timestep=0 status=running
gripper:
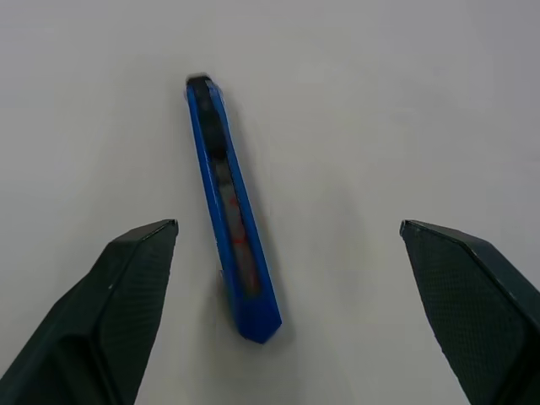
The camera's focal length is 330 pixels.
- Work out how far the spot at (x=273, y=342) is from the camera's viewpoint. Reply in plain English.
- It's roughly 11.0 cm from the lens.
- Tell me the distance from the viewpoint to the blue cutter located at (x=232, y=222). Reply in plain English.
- Roughly 12.7 cm from the viewpoint.
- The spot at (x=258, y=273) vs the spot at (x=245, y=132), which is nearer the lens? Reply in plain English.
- the spot at (x=258, y=273)
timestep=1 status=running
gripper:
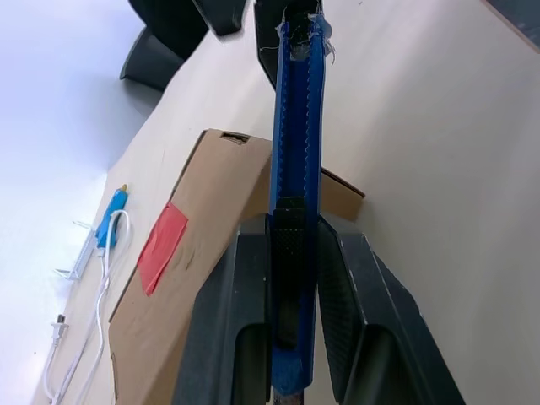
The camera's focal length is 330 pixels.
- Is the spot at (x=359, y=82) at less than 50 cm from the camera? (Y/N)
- Y.
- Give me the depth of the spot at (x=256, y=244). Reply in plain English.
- 7.5 cm, roughly.
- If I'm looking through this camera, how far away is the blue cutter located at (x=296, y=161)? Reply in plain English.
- About 9.7 cm from the camera.
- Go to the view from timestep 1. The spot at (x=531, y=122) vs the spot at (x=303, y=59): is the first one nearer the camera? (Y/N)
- N.
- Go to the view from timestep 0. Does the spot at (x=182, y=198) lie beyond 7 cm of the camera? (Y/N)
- Y.
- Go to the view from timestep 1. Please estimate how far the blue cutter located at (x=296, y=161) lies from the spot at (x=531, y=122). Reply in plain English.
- It's about 11.0 cm.
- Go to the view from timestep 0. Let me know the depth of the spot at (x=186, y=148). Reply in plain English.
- I'd estimate 14.7 cm.
